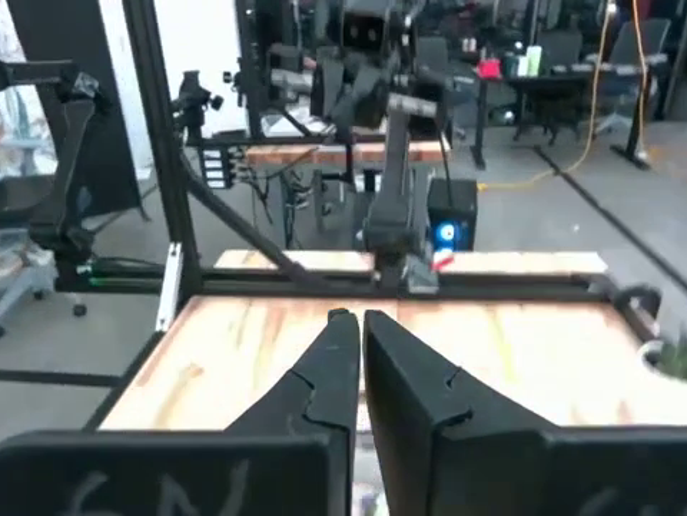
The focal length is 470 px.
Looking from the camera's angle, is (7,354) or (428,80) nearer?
(428,80)

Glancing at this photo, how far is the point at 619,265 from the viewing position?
8.616ft

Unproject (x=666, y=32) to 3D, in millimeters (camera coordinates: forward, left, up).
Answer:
(4293, -2917, 2039)

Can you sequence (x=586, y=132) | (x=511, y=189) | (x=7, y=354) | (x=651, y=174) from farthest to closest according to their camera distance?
(x=586, y=132), (x=651, y=174), (x=511, y=189), (x=7, y=354)

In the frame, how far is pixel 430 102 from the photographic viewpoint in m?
0.450

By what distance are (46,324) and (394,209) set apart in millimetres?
2174

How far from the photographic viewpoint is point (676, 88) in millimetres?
4570

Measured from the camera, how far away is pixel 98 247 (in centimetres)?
299.3

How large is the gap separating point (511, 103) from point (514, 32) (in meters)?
0.631

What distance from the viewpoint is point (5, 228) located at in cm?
200.0

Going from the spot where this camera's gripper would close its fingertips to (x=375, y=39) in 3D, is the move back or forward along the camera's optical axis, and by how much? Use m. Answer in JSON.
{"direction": "forward", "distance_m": 0.333}

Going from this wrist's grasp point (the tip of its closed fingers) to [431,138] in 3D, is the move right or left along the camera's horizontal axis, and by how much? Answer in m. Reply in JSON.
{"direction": "right", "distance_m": 0.080}

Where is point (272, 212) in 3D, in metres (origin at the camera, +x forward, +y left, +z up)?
(1.944, 0.298, 0.188)

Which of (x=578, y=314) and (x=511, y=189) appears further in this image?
(x=511, y=189)

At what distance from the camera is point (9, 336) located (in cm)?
215.5

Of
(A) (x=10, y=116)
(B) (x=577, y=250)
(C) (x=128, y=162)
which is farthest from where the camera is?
(C) (x=128, y=162)

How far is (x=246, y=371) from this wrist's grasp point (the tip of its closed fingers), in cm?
58.6

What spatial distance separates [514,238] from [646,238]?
78.4 centimetres

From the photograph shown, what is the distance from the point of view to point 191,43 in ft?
8.069

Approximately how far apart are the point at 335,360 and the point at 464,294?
0.758 m

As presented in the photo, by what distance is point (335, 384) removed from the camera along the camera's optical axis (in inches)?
2.77

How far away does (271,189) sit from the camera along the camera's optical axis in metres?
1.895

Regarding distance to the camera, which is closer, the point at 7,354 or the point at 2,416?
the point at 2,416

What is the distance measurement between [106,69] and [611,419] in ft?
11.068

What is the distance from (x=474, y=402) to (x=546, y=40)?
4653 mm

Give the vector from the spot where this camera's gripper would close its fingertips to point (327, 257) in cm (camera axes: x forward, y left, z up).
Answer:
(86.1, 4.1, 1.9)

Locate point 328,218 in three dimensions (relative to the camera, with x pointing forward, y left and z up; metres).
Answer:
(2.843, 0.095, 0.239)
